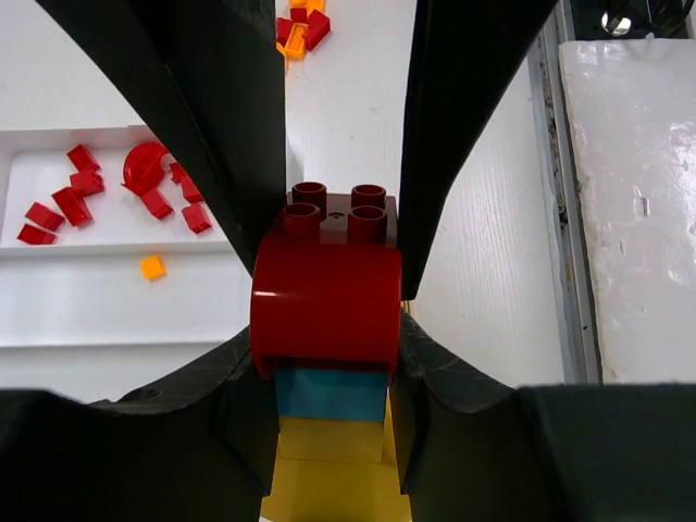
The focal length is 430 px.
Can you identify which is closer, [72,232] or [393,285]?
[393,285]

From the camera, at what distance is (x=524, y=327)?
0.37 m

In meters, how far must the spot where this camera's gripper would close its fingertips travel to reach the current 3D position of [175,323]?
0.26

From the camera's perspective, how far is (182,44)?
6.4cm

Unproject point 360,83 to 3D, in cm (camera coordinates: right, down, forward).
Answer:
(0.9, -17.7, 40.7)

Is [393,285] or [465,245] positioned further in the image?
[465,245]

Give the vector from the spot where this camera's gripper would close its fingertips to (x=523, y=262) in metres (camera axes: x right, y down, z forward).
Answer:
(0.159, -0.020, 0.229)

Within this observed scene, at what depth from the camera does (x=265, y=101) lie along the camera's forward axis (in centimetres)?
9.9

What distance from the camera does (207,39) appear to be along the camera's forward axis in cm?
7.1

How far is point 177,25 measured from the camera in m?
0.06

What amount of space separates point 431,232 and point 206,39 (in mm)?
55

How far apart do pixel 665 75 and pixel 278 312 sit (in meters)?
0.49

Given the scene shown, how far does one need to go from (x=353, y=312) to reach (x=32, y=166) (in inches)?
16.98

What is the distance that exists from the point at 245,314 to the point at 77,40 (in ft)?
1.02

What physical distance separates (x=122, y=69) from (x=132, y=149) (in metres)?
0.36

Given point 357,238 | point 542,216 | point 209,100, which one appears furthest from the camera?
point 542,216

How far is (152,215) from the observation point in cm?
37.8

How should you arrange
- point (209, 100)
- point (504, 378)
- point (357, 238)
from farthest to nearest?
point (504, 378) → point (357, 238) → point (209, 100)

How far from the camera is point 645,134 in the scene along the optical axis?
399 mm

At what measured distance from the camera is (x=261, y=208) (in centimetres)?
10.2

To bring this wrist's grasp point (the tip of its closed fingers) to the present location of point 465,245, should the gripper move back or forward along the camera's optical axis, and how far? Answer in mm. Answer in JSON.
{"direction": "forward", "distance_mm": 231}

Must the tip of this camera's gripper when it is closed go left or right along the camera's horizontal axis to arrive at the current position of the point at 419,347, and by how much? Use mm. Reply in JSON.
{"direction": "right", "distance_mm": 22}

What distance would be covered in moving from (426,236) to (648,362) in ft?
1.22

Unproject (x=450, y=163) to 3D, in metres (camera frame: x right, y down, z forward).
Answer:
(0.017, -0.018, 0.074)

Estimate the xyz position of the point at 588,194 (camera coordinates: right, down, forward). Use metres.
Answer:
(0.219, -0.067, 0.388)

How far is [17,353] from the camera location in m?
0.35
